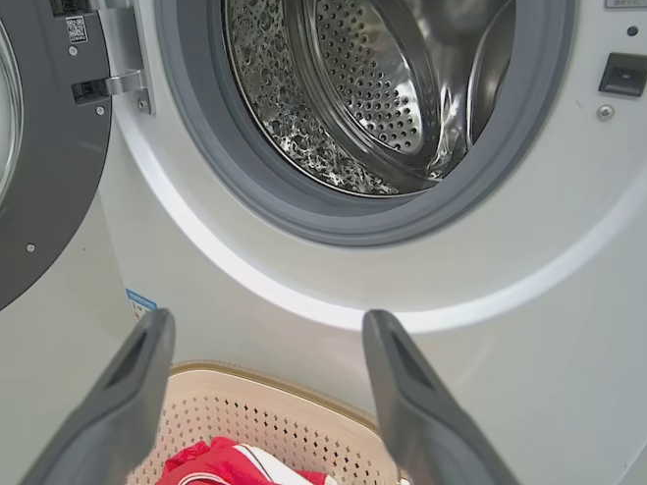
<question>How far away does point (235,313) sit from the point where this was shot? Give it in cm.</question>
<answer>Close to 48.9 cm.</answer>
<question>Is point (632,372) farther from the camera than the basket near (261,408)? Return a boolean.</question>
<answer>False</answer>
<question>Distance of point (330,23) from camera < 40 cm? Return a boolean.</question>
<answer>False</answer>
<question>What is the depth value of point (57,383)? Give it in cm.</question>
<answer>The camera is 64.5 cm from point (57,383).</answer>
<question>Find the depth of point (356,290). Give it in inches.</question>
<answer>Somewhere near 16.7 in.</answer>
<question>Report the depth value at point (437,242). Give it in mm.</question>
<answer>It's 378 mm away.</answer>
